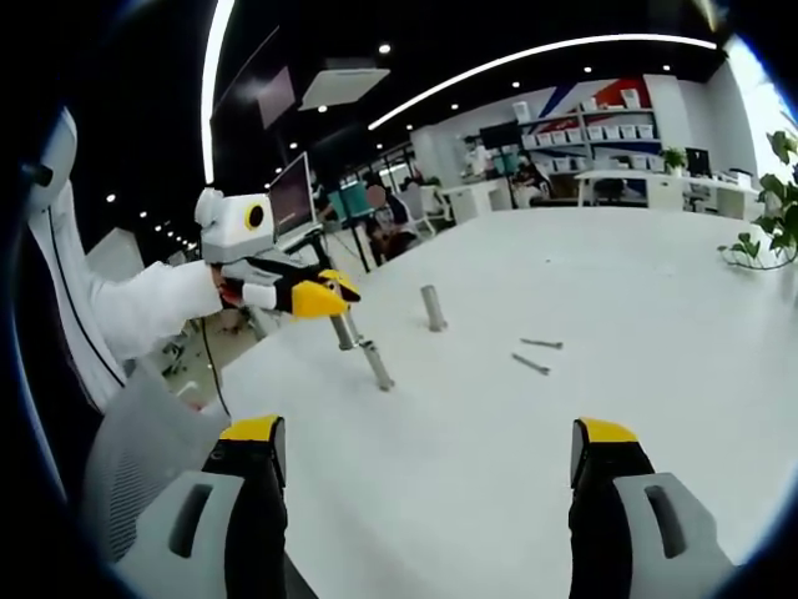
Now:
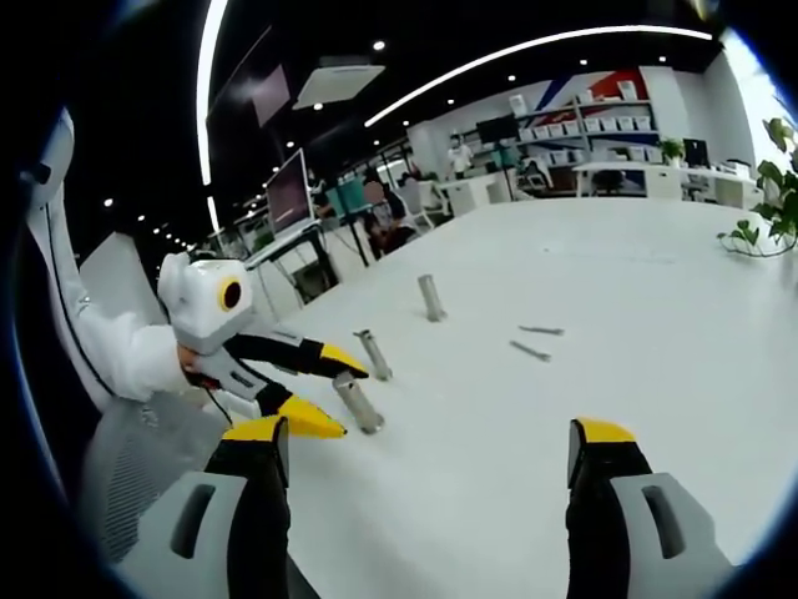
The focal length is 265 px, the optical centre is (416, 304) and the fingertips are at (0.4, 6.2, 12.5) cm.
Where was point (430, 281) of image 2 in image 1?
[433, 291]
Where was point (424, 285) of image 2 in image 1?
[426, 295]
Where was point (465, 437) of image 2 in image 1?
[466, 448]
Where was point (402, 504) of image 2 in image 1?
[402, 510]
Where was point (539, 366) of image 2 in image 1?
[540, 379]
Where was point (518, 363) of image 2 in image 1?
[519, 376]
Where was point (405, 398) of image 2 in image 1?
[407, 408]
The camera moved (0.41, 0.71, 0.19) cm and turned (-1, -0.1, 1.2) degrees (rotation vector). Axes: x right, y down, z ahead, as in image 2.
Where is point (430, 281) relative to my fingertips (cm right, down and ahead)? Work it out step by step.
Match in image 1: (433, 291)
Lens distortion: small
With the camera's turn undone = (433, 291) rotated by (1, 0.1, -1.2) degrees = (433, 286)
Shift in y = 286 - 281 = 5 px, too small to triangulate
Estimated depth ≈ 35.2 cm
Right of the camera = (x - centre x) · depth / focal length = (430 - 416) · 35.2 / 265 = 1.9 cm
Down from the camera = (y - centre y) · depth / focal length = (281 - 304) · 35.2 / 265 = -3.1 cm
Offset = (right, down, depth) - fingertips = (1.9, -3.1, 35.2) - (0.4, 6.2, 12.5) = (1.5, -9.3, 22.7) cm
If I closed now, would that point be between the fingertips? no
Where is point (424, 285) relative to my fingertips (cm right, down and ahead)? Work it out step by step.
Match in image 1: (426, 295)
Lens distortion: small
With the camera's turn undone = (426, 295) rotated by (1, 0.1, -1.2) degrees = (426, 290)
Shift in y = 290 - 285 = 5 px, too small to triangulate
Estimated depth ≈ 35.1 cm
Right of the camera = (x - centre x) · depth / focal length = (424 - 416) · 35.1 / 265 = 1.1 cm
Down from the camera = (y - centre y) · depth / focal length = (285 - 304) · 35.1 / 265 = -2.5 cm
Offset = (right, down, depth) - fingertips = (1.1, -2.5, 35.1) - (0.4, 6.2, 12.5) = (0.7, -8.7, 22.6) cm
If I closed now, would that point be between the fingertips? no
